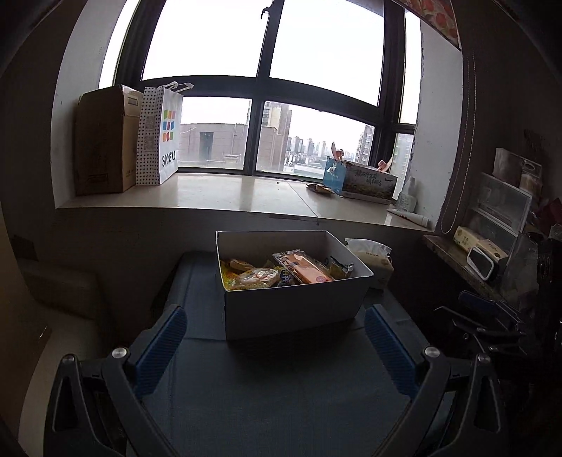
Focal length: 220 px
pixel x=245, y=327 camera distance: 0.353 m
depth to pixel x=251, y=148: 1.016 m
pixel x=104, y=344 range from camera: 0.593 m
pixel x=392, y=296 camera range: 0.539 m
